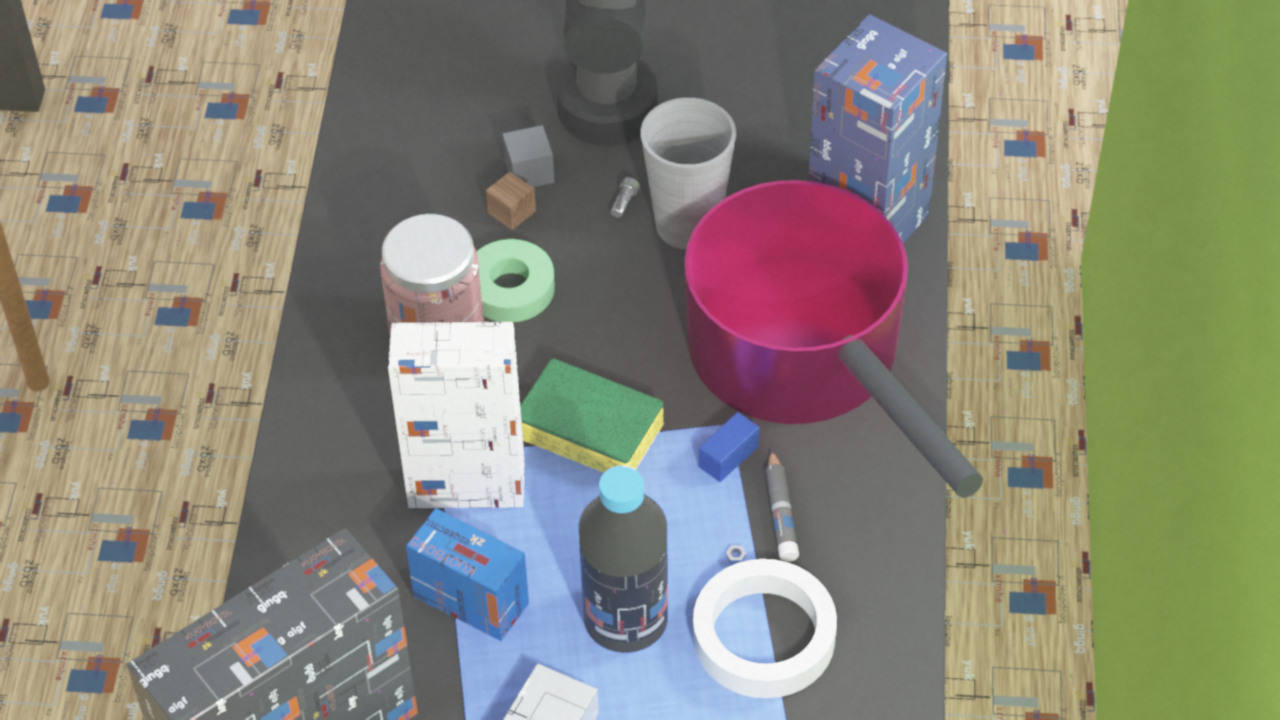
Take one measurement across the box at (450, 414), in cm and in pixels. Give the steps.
True size ≈ 9.0 cm
Endpoints: (396, 419), (519, 409)
Apparent size = √((519 − 396)² + (419 − 409)²) = 123 px
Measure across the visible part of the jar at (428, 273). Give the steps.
True size ≈ 7.4 cm
Endpoints: (382, 280), (478, 266)
Apparent size = √((478 − 382)² + (280 − 266)²) = 97 px
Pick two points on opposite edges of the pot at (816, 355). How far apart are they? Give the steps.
True size ≈ 15.4 cm
Endpoints: (711, 392), (898, 328)
Apparent size = √((898 − 711)² + (392 − 328)²) = 198 px
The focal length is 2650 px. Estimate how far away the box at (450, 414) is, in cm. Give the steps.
Depth = focal length × true size ÷ apparent size = 2650 × 9.0 ÷ 123 = 193.9 cm
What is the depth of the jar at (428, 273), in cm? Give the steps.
Depth = focal length × true size ÷ apparent size = 2650 × 7.4 ÷ 97 = 202.2 cm
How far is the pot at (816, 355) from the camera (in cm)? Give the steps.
Depth = focal length × true size ÷ apparent size = 2650 × 15.4 ÷ 198 = 206.1 cm
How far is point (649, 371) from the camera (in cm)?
208.3
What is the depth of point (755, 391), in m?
2.026
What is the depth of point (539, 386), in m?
2.035
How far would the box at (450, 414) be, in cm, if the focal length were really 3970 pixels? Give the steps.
Depth = focal length × true size ÷ apparent size = 3970 × 9.0 ÷ 123 = 290.5 cm
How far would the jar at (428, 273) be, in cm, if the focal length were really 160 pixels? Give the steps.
Depth = focal length × true size ÷ apparent size = 160 × 7.4 ÷ 97 = 12.2 cm
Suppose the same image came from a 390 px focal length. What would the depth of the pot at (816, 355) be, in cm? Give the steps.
Depth = focal length × true size ÷ apparent size = 390 × 15.4 ÷ 198 = 30.3 cm
